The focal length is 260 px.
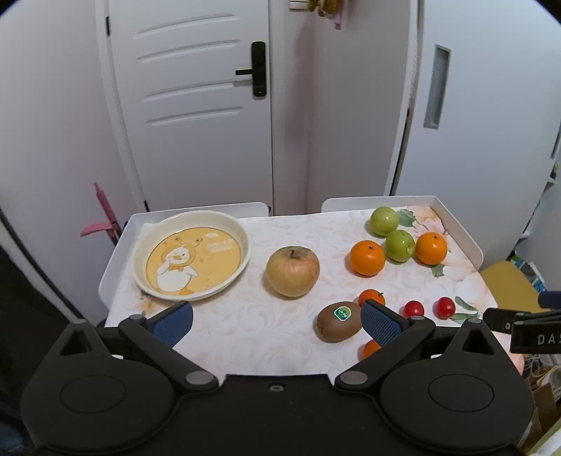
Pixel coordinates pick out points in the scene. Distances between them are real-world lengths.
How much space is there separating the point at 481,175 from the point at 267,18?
105.9cm

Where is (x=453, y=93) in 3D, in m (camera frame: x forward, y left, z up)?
(0.417, -0.399, 0.337)

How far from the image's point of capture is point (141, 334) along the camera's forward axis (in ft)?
0.261

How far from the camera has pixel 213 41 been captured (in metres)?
0.892

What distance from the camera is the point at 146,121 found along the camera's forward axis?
1.094 meters

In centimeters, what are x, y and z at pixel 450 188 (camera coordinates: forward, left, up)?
(60.0, -48.2, 15.1)

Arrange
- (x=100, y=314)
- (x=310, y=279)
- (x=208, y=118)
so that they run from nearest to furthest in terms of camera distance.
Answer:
(x=310, y=279)
(x=100, y=314)
(x=208, y=118)

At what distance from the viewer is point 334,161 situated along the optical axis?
0.944 meters

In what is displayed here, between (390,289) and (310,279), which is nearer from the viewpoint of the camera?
(310,279)

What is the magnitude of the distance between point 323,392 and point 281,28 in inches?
50.70

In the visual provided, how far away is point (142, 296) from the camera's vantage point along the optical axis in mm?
359

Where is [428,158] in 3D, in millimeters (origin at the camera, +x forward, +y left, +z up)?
(532, -367, 203)

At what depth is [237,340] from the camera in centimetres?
31.6

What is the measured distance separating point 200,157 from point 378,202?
1.049m

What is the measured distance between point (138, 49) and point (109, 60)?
6.14 inches

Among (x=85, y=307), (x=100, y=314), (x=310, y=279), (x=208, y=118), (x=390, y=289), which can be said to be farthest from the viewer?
(x=208, y=118)

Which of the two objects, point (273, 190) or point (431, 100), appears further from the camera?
point (273, 190)

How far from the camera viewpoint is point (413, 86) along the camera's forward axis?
416mm

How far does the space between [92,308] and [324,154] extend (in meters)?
1.178

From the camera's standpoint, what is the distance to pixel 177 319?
0.409 ft

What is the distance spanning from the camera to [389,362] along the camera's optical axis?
65mm

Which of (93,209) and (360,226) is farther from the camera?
(93,209)

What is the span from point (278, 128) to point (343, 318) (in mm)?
1138
